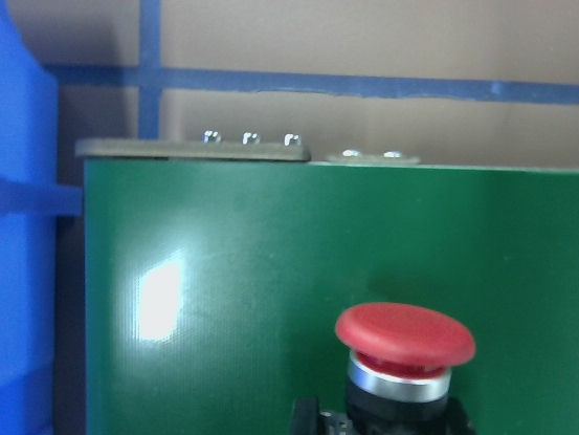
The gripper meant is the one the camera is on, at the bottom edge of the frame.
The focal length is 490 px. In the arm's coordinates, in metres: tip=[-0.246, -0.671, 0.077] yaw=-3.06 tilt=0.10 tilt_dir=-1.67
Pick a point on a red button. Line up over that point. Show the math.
Red button: at (403, 340)
Where the gripper would land: (373, 416)
Offset right in the image: about 0.005 m
Offset up in the image: about 0.035 m
Image right, in the arm's axes = (cos(yaw), sin(yaw)) = (cos(-3.06), sin(-3.06)) = (-0.997, -0.082)
Image up, in the arm's axes = (-sin(yaw), cos(yaw)) = (0.082, -0.997)
Move = offset right * image right + offset up * image up = 0.005 * (-0.997, -0.082) + 0.035 * (0.082, -0.997) = (-0.002, -0.035) m
New position = tip + move = (-0.246, -0.671) + (-0.002, -0.035) = (-0.248, -0.706) m
Length of the move = sqrt((-0.002)^2 + (-0.035)^2) = 0.035 m
Lined up already (within 0.02 m)? 0.035 >= 0.02, so no
